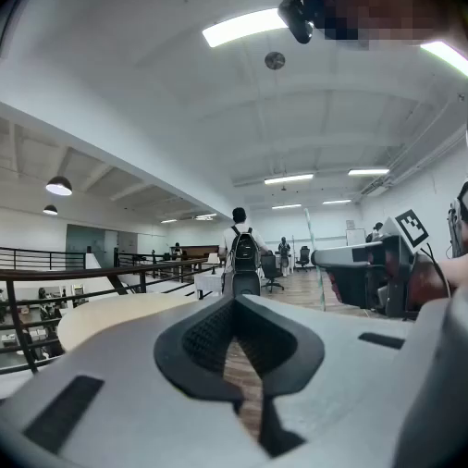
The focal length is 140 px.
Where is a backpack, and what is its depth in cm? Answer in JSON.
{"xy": [244, 248], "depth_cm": 151.6}
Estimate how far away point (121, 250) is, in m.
5.823
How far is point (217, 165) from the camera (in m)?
3.622
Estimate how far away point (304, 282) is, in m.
4.037
